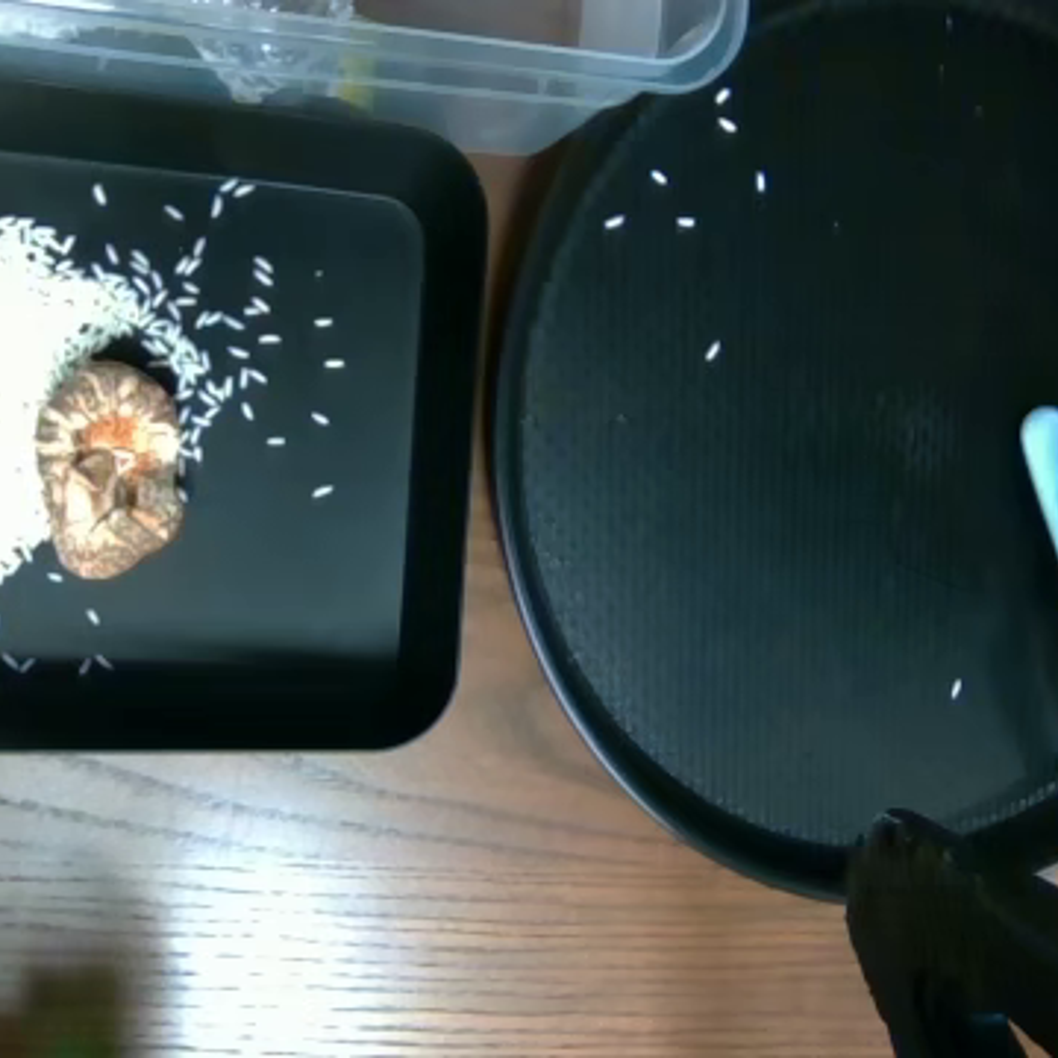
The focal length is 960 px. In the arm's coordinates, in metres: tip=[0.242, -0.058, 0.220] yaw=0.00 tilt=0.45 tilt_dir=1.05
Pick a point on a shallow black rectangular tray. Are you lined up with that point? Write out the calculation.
Shallow black rectangular tray: at (283, 627)
Going straight down, the gripper lands at: (243, 582)
Offset right in the image ≈ 0.014 m
Offset up in the image ≈ -0.015 m
Image right, in the arm's axes = (cos(yaw), sin(yaw)) = (cos(0.00), sin(0.00)) = (1.000, 0.000)
Image up, in the arm's axes = (-sin(yaw), cos(yaw)) = (0.000, 1.000)
Move = offset right * image right + offset up * image up = 0.014 * (1.000, 0.000) + (-0.015) * (0.000, 1.000) = (0.014, -0.015) m
Goal = tip + move = (0.242, -0.058) + (0.014, -0.015) = (0.256, -0.073) m
Length of the move = sqrt(0.014^2 + (-0.015)^2) = 0.021 m
Lined up (within 0.02 m)? 0.021 >= 0.02, so no
